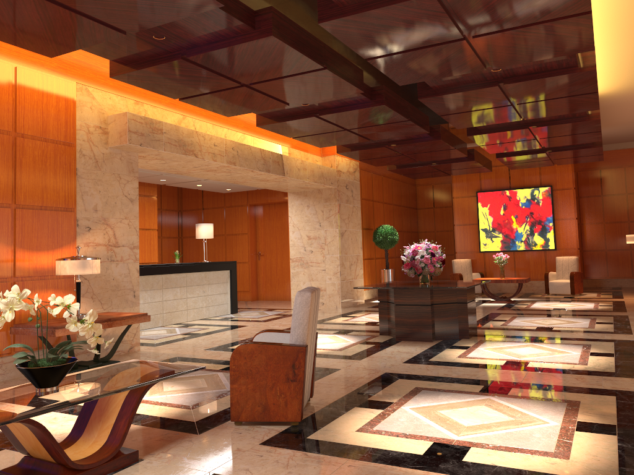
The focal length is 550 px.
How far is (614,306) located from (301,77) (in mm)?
8349

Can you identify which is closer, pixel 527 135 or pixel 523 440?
pixel 523 440

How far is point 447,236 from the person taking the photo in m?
18.2

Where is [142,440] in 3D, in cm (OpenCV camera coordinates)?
(-119, 153, 374)

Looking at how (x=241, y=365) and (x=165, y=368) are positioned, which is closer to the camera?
(x=165, y=368)

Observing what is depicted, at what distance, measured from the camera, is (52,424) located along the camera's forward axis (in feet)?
13.7

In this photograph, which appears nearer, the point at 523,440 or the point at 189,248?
the point at 523,440

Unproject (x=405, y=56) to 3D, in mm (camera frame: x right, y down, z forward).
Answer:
(931, -1680, 5792)

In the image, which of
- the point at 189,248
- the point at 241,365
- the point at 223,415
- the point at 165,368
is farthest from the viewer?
the point at 189,248

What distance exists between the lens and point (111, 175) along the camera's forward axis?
23.9 ft

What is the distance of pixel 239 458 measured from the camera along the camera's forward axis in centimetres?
334

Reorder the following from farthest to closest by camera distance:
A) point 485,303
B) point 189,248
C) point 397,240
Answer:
point 189,248 → point 397,240 → point 485,303

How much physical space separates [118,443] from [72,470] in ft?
0.97

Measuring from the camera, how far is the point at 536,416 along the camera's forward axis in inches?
157

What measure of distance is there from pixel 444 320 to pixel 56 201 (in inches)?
205

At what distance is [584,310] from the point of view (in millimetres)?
10455

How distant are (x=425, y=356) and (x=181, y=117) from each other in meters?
5.12

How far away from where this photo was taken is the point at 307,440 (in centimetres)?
362

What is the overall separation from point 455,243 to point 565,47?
10604 millimetres

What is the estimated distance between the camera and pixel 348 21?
488cm

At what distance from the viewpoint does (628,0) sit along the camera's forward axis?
666cm

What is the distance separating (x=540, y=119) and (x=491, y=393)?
5982 mm

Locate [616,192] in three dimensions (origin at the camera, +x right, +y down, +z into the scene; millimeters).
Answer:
(8704, -666, 15919)
